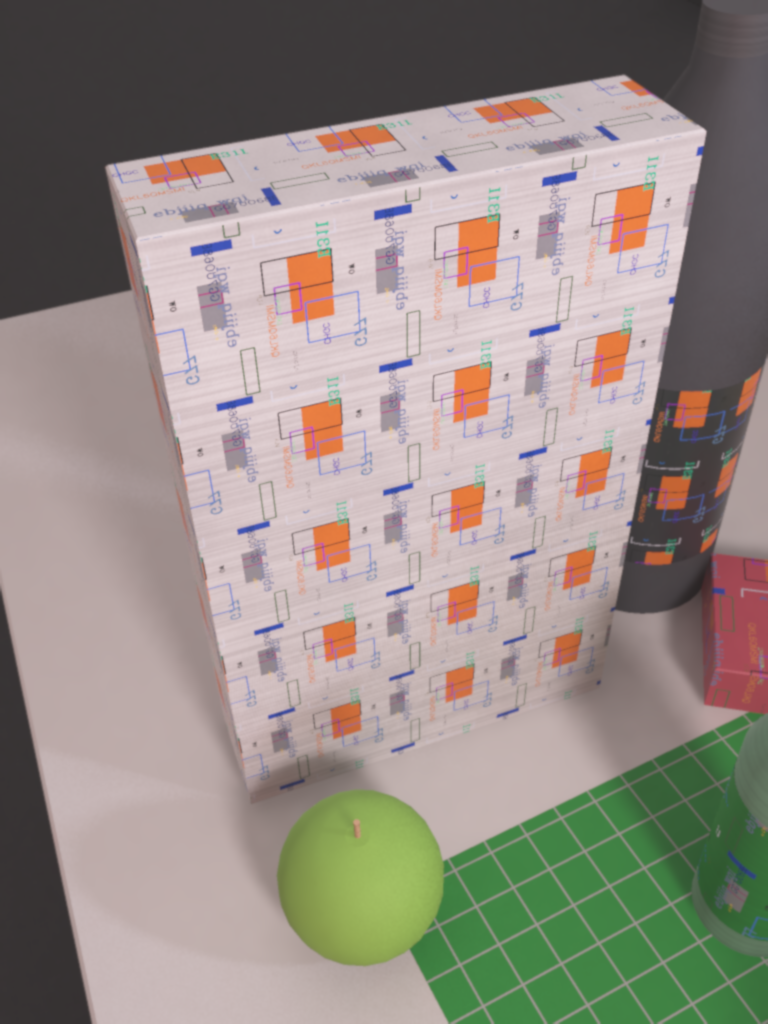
**I need to know: is the point at (195, 169) nearer the camera than the point at (22, 253) is? Yes or no?**
yes

**Which is nearer to the camera, would you say: the point at (765, 378) or the box at (409, 405)?**
the box at (409, 405)

**Depth of the point at (286, 597) from the viewer in cm?**
41.8cm

**So is the point at (409, 844) further from the camera than 20cm, would you say? Yes or no?**
yes

**the camera and the point at (445, 279) more than 70cm apart? Yes or no?**
no

**What's the depth of the point at (516, 666) in this frame in cm?**
50.9cm

**What's the straight distance from the box at (409, 405) over to the point at (765, 378) in cm?**
46.0cm

